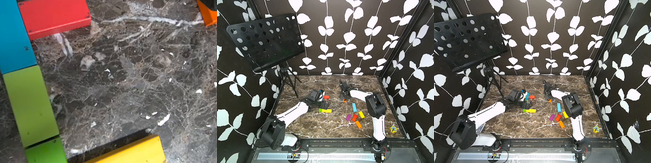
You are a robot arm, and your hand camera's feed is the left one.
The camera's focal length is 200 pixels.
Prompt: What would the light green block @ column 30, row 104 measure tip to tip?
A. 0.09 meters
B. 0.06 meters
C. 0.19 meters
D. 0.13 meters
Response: B

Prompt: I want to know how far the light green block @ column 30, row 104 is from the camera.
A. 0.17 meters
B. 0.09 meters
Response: A

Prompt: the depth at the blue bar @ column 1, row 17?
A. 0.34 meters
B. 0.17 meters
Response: B

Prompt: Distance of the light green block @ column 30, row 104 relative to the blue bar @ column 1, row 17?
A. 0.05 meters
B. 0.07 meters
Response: B

